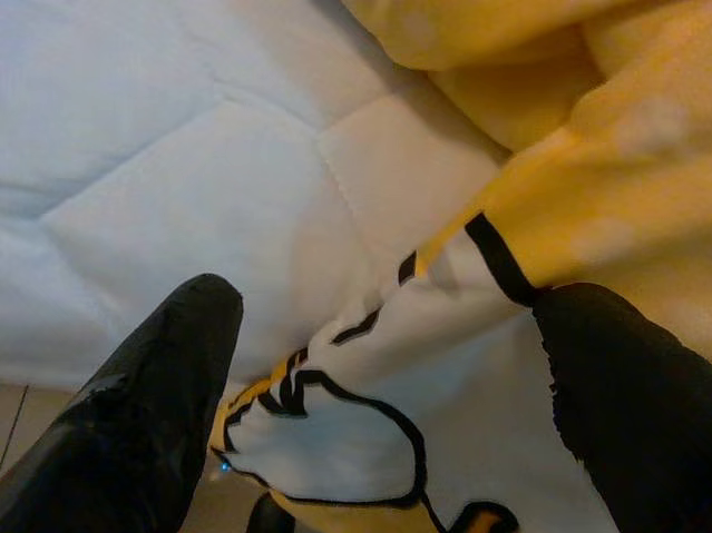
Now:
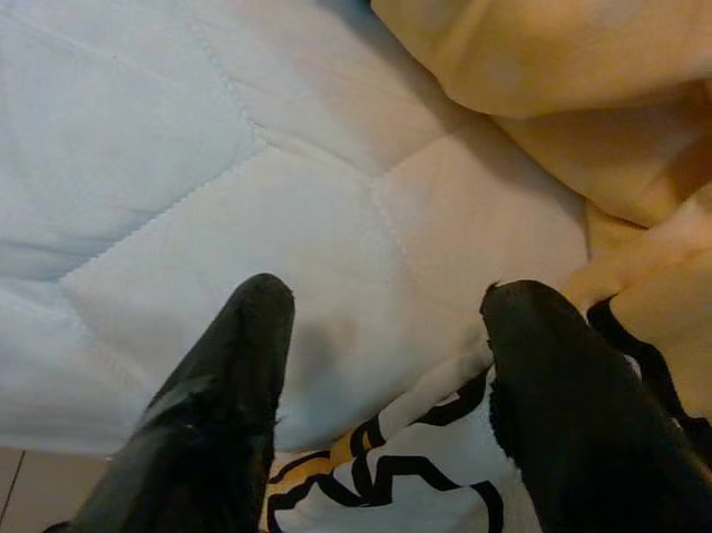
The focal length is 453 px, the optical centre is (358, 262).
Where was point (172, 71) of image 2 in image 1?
[138, 30]
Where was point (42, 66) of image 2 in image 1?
[18, 22]
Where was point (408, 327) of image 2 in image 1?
[350, 264]
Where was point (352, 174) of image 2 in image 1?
[302, 126]
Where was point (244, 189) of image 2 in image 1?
[204, 139]
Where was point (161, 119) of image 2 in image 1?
[128, 74]
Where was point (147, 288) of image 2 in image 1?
[118, 226]
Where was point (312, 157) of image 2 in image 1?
[266, 111]
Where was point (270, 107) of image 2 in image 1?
[228, 65]
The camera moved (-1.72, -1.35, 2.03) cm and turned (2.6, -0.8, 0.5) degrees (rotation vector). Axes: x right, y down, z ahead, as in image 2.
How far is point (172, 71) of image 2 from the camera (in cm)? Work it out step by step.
In image 1: (138, 30)
Lens distortion: small
With the camera's turn undone = (138, 30) rotated by (-2.6, 0.8, -0.5) degrees = (149, 59)
Disparity in x = 149 - 172 = -23 px
Pixels from centre = 149 - 358 = -209 px
Depth = (focal length × move right - pixels from centre × move ahead) / disparity = (453 × (-1.72) - (-209) × 2.03) / (-23) = (-779.16 - (-424.27)) / (-23) = -354.89 / (-23) = 15.4 cm
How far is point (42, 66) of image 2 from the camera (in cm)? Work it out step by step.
In image 1: (18, 22)
Lens distortion: small
With the camera's turn undone = (18, 22) rotated by (-2.6, 0.8, -0.5) degrees = (33, 53)
Disparity in y = 53 - 66 = -13 px
Pixels from centre = 53 - 262 = -209 px
Depth = (focal length × move down - pixels from centre × move ahead) / disparity = (453 × (-1.35) - (-209) × 2.03) / (-13) = (-611.55 - (-424.27)) / (-13) = -187.28 / (-13) = 14.4 cm
